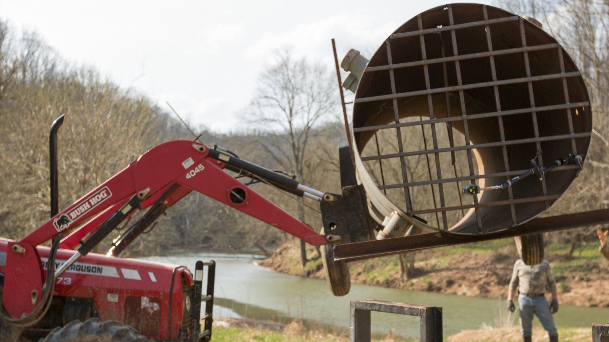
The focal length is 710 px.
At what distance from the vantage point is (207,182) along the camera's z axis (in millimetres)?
5779

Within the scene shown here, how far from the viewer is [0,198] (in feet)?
62.7

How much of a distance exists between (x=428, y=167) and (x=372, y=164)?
636 cm

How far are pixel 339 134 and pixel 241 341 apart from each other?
20.4m

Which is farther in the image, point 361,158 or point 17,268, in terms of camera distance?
point 17,268

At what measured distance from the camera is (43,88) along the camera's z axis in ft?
64.2

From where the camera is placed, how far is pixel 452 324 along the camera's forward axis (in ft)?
65.1

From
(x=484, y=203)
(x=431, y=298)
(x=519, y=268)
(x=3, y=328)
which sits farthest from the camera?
(x=431, y=298)

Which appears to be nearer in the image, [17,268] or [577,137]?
[577,137]

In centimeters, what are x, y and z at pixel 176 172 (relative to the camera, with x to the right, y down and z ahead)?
(-105, 1, 577)

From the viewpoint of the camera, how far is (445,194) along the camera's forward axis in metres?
19.0

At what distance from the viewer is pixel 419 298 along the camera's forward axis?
25.6m

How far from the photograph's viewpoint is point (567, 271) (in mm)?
28490

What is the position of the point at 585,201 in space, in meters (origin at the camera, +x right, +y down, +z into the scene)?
(6.68, 0.73, 17.20)

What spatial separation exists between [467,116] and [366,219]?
44.9 inches

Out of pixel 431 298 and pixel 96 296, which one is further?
pixel 431 298

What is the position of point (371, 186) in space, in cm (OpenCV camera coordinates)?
(39, 9, 413)

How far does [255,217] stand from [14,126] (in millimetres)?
16106

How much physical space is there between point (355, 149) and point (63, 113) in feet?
47.0

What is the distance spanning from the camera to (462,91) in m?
4.39

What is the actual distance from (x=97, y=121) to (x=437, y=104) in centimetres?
1298

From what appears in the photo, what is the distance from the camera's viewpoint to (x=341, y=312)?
21.3 metres

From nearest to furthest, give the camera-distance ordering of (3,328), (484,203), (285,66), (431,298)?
(484,203), (3,328), (431,298), (285,66)
